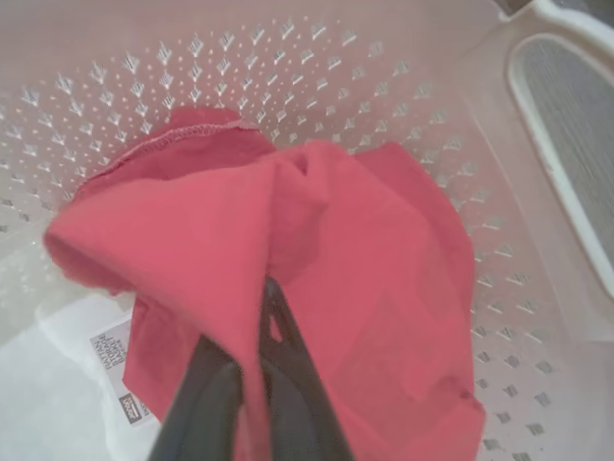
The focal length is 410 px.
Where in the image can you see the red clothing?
(384,286)

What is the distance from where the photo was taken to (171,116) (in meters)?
0.184

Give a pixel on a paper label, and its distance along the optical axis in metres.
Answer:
(119, 370), 0.229 metres

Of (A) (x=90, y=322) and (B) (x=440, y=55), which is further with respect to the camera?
(A) (x=90, y=322)

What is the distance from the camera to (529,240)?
6.68 inches

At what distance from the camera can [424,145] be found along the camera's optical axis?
18.9 centimetres

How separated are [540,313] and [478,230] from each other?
0.135 feet

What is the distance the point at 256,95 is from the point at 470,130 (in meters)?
0.094

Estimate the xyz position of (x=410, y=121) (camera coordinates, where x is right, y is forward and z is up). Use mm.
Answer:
(45, 185, 48)

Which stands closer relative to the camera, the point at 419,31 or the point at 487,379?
the point at 419,31

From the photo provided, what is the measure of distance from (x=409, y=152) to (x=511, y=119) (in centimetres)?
4.5

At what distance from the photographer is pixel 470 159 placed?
0.177m

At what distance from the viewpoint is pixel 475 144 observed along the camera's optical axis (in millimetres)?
172

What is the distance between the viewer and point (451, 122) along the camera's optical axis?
6.87 inches

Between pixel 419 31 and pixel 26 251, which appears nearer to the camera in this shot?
pixel 419 31

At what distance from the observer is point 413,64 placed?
0.169 metres

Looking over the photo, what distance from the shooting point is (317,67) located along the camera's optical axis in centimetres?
18.1

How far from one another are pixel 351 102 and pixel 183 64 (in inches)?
3.06

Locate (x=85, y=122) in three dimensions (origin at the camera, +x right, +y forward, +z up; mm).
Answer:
(-92, 160, 45)
